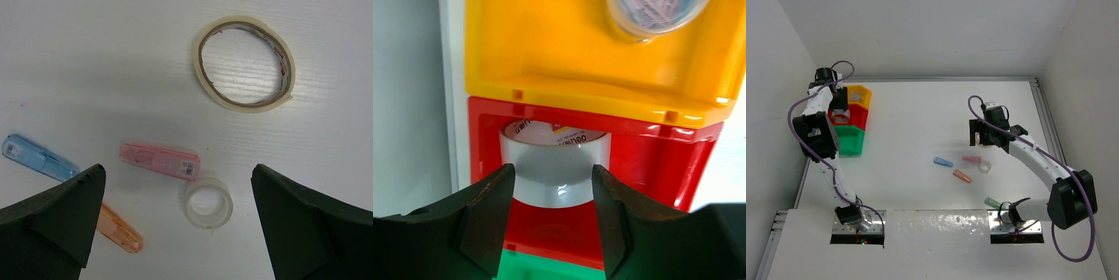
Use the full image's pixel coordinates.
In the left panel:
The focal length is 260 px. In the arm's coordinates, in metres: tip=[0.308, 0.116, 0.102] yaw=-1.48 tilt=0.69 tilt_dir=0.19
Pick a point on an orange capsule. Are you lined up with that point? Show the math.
Orange capsule: at (120, 229)
Where the gripper would land if lowered straight down: (187, 136)
Error right in the image ≈ -0.072 m
Error up in the image ≈ -0.102 m
Image right, in the arm's axes = (cos(yaw), sin(yaw)) = (cos(-1.48), sin(-1.48)) = (0.091, -0.996)
Image up, in the arm's axes = (-sin(yaw), cos(yaw)) = (0.996, 0.091)
Move = error right · image right + error up · image up = -0.072 · (0.091, -0.996) + (-0.102) · (0.996, 0.091) = (-0.108, 0.062) m
Target = tip + move = (0.308, 0.116) + (-0.108, 0.062) = (0.200, 0.178) m
Distance to move = √((-0.108)² + 0.062²) = 0.125 m
Lined up (within 0.02 m)? 0.125 ≥ 0.02, so no
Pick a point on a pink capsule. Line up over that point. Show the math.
Pink capsule: at (158, 159)
Where the gripper would land if lowered straight down: (187, 136)
Error right in the image ≈ -0.027 m
Error up in the image ≈ -0.022 m
Image right, in the arm's axes = (cos(yaw), sin(yaw)) = (cos(-1.48), sin(-1.48)) = (0.091, -0.996)
Image up, in the arm's axes = (-sin(yaw), cos(yaw)) = (0.996, 0.091)
Move = error right · image right + error up · image up = -0.027 · (0.091, -0.996) + (-0.022) · (0.996, 0.091) = (-0.024, 0.025) m
Target = tip + move = (0.308, 0.116) + (-0.024, 0.025) = (0.284, 0.141) m
Distance to move = √((-0.024)² + 0.025²) = 0.035 m
Lined up before the move (within 0.02 m)? 0.035 ≥ 0.02, so no
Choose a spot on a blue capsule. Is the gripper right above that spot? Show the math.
Blue capsule: at (38, 158)
Where the gripper would land if lowered straight down: (187, 136)
Error right in the image ≈ -0.154 m
Error up in the image ≈ -0.022 m
Image right, in the arm's axes = (cos(yaw), sin(yaw)) = (cos(-1.48), sin(-1.48)) = (0.091, -0.996)
Image up, in the arm's axes = (-sin(yaw), cos(yaw)) = (0.996, 0.091)
Move = error right · image right + error up · image up = -0.154 · (0.091, -0.996) + (-0.022) · (0.996, 0.091) = (-0.036, 0.151) m
Target = tip + move = (0.308, 0.116) + (-0.036, 0.151) = (0.272, 0.267) m
Distance to move = √((-0.036)² + 0.151²) = 0.155 m
Lined up (within 0.02 m)? 0.155 ≥ 0.02, so no
